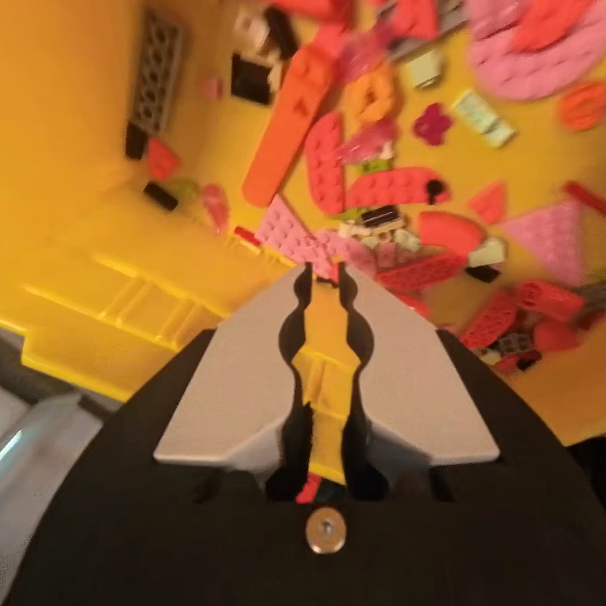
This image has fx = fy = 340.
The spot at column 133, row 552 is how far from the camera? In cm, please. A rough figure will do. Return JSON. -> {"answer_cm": 5}
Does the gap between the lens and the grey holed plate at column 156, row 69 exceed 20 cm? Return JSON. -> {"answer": false}
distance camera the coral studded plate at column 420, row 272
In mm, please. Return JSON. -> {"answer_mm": 176}
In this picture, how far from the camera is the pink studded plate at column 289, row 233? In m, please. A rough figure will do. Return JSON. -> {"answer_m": 0.18}
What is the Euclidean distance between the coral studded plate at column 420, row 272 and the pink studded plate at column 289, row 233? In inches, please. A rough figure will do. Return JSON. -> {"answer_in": 3}
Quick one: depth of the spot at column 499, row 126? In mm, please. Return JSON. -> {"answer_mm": 124}
